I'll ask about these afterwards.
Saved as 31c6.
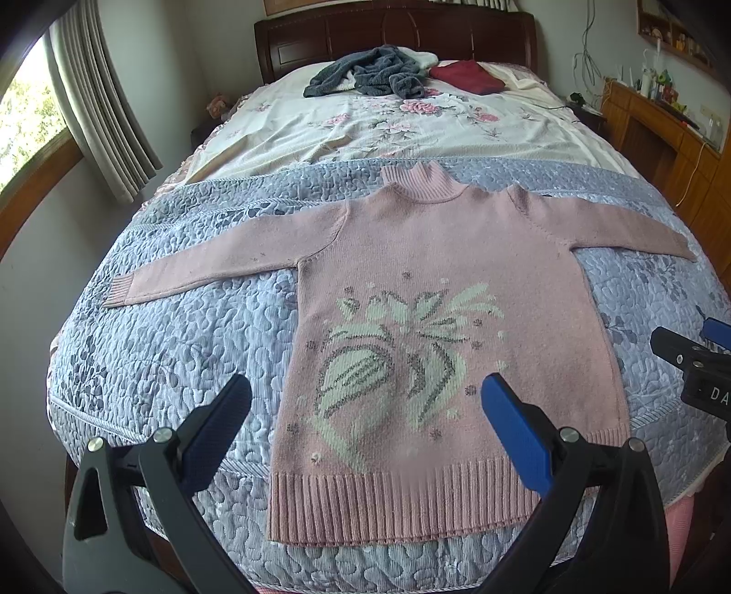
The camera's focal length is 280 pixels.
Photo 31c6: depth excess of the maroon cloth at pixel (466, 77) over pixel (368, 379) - 0.656m
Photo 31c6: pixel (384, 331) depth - 0.332m
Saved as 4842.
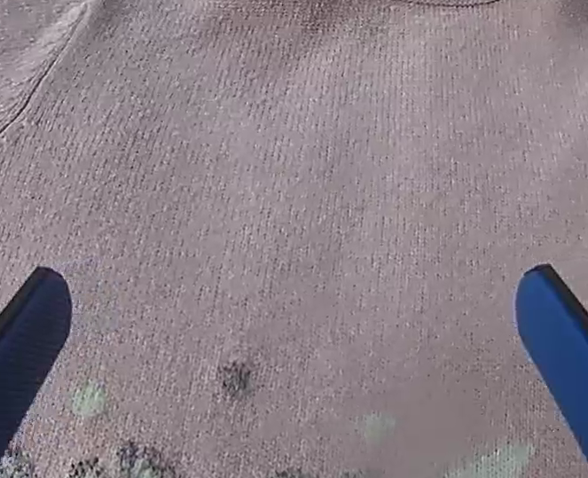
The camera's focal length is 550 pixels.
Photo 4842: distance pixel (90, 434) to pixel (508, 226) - 0.183m
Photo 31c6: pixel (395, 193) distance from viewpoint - 0.504m
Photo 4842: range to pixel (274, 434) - 0.188m
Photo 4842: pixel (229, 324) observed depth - 0.199m
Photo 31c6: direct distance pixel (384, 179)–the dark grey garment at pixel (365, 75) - 0.793m
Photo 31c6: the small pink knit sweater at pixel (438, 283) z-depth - 0.384m
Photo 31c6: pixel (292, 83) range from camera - 1.091m
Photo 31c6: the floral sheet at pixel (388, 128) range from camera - 0.754m
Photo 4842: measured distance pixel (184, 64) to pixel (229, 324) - 0.119m
